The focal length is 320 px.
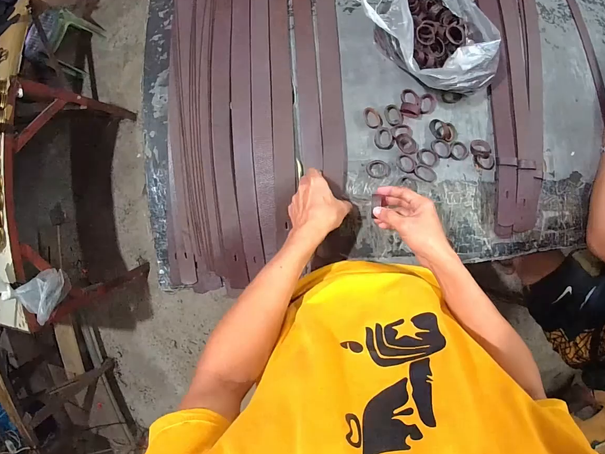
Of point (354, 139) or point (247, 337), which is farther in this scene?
point (354, 139)

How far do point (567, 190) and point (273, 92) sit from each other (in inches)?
22.76

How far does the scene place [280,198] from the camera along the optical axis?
51.4 centimetres

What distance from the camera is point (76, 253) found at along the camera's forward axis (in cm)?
139.5

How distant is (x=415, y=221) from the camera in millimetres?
399

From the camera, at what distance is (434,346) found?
267 millimetres

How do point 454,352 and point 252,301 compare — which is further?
point 252,301

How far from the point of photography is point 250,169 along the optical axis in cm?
51.3

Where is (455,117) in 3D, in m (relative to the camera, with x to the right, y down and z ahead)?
(0.257, -0.187, 0.480)

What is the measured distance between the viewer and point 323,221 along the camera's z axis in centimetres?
41.9

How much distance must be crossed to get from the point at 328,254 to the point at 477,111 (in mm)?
364

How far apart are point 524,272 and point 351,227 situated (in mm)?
479

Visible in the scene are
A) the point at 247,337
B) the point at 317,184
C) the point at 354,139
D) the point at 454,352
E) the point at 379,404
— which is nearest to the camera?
the point at 379,404

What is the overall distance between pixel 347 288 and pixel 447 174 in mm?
267

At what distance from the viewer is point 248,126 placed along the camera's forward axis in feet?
1.669

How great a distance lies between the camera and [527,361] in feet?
0.982

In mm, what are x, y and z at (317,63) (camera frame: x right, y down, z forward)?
(22, -277, 498)

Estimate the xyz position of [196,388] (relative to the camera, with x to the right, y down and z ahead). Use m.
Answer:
(-0.113, 0.167, 0.294)

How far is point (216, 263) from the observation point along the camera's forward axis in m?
0.532

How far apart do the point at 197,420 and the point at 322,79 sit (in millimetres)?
507

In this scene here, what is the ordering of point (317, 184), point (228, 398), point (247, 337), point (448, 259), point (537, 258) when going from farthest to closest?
point (537, 258)
point (317, 184)
point (448, 259)
point (247, 337)
point (228, 398)

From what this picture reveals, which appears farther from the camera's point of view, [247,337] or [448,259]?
[448,259]

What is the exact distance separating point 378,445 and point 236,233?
409 millimetres
